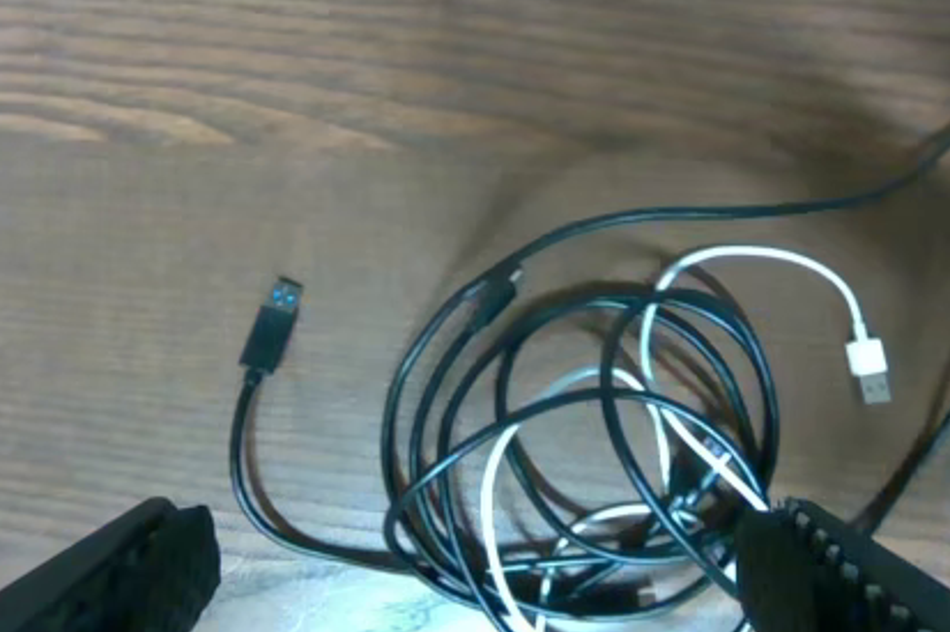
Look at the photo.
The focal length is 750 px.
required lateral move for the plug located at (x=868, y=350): right
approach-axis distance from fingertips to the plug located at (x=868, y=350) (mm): 199
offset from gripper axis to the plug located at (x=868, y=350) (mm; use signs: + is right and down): [164, 93]
